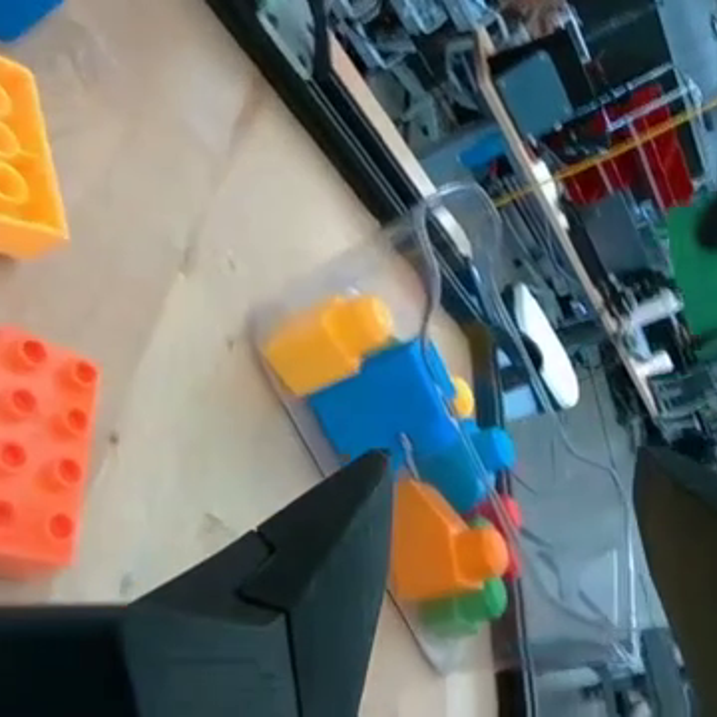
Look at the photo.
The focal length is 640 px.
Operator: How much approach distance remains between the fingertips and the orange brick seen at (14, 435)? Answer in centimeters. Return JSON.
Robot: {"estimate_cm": 5.8}
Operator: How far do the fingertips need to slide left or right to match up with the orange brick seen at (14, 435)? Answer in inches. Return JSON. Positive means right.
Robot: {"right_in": -5.1}
